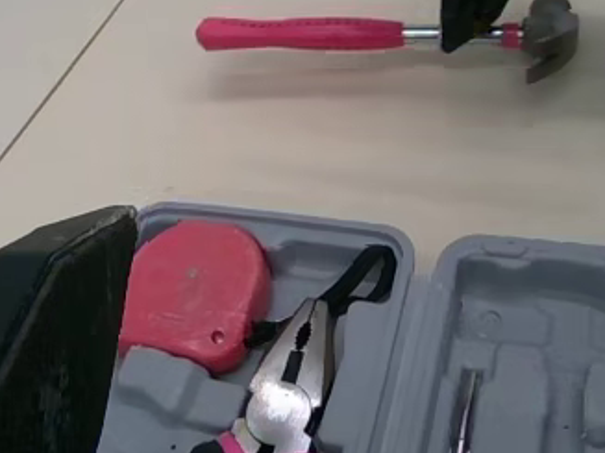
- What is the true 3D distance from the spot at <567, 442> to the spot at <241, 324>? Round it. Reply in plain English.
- About 11 centimeters apart.
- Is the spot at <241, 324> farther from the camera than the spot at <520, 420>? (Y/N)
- Y
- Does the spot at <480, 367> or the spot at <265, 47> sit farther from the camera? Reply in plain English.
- The more distant is the spot at <265, 47>.
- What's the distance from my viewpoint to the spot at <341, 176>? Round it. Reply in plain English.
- Depth: 32 centimeters.
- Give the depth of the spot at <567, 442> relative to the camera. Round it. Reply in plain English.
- Close to 22 centimeters.
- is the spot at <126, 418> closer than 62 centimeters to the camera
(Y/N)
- Y
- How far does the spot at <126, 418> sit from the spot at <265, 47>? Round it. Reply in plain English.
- Best guess: 19 centimeters.
